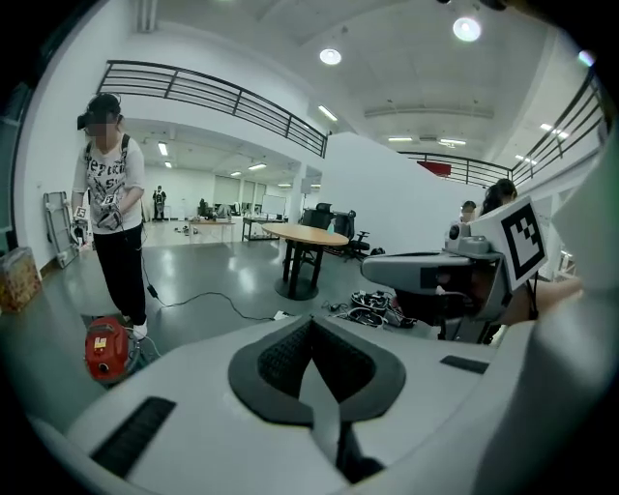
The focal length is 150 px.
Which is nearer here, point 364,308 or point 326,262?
point 364,308

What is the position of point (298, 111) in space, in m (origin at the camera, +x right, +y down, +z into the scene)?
(-0.343, -4.167, 3.627)

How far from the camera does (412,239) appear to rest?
3.070 meters

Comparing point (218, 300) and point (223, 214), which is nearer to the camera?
point (218, 300)

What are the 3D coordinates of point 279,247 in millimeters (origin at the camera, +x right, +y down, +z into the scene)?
(-770, 63, 3656)

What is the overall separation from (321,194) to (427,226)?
126.51 inches

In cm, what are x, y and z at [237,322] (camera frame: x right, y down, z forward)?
(-62.9, 68.4, 111.5)

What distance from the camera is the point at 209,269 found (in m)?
1.892

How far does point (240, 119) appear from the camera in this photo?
2.500 m

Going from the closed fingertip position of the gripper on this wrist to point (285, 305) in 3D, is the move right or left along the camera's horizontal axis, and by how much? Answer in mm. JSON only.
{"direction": "left", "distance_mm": 261}

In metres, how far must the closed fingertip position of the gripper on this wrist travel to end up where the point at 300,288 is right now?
1.848

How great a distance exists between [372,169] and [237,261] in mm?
3938

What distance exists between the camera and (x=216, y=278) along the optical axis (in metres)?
1.699

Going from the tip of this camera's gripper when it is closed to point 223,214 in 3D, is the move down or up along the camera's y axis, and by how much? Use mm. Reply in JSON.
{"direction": "up", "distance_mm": 800}

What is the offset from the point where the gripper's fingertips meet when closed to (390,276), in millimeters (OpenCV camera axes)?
(64, -25, 8)

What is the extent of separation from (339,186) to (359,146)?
1332 mm

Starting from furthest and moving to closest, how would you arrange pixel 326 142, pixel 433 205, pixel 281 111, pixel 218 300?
pixel 326 142
pixel 281 111
pixel 433 205
pixel 218 300

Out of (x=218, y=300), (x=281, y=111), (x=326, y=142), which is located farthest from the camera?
(x=326, y=142)

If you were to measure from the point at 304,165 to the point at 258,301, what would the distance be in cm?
406.4

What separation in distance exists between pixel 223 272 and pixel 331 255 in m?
2.487

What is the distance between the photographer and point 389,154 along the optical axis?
10.448 ft

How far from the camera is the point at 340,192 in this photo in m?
4.202

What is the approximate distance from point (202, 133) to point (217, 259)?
276.2 cm

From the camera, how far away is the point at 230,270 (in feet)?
6.636

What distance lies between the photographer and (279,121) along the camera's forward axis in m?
3.213

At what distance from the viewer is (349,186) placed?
4010 millimetres

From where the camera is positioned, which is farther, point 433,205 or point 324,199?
point 324,199
